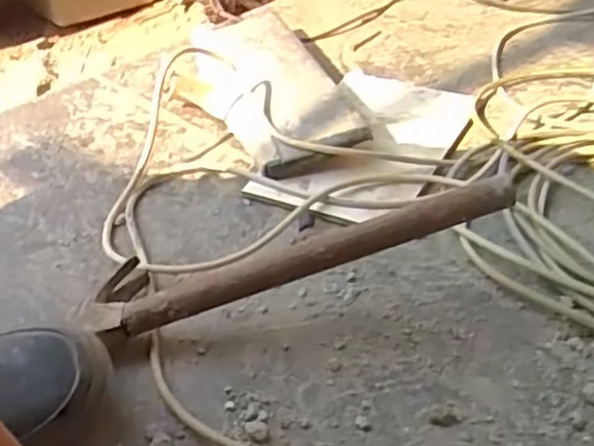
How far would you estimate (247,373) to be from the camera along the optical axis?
0.518 meters

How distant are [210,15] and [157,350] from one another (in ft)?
2.146

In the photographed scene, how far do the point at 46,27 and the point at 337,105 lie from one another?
0.682 meters

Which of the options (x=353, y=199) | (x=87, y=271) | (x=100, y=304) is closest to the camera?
(x=100, y=304)

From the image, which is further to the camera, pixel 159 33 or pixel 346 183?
pixel 159 33

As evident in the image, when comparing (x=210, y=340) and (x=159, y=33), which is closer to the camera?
(x=210, y=340)

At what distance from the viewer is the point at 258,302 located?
568mm

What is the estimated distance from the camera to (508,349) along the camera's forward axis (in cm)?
54.3

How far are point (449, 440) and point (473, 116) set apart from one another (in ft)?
1.406

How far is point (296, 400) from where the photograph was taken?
500mm

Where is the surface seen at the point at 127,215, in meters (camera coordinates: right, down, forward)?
(-0.163, -0.008, 0.664)

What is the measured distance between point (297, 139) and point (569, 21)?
53.4 centimetres

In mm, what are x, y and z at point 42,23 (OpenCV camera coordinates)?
(-438, -343, 1178)

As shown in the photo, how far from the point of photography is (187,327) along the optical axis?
554mm

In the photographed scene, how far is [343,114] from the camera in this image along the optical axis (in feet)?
2.378

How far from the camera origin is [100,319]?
51.3 cm

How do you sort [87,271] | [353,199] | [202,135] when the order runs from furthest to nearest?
[202,135]
[353,199]
[87,271]

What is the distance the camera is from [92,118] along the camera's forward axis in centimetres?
82.5

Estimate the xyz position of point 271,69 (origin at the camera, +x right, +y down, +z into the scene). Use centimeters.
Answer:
(-3.1, -18.7, 84.7)

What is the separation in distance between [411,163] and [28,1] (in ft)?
2.530

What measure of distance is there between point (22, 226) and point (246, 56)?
1.237 feet

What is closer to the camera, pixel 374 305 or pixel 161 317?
pixel 161 317

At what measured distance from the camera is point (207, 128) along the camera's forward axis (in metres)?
0.797
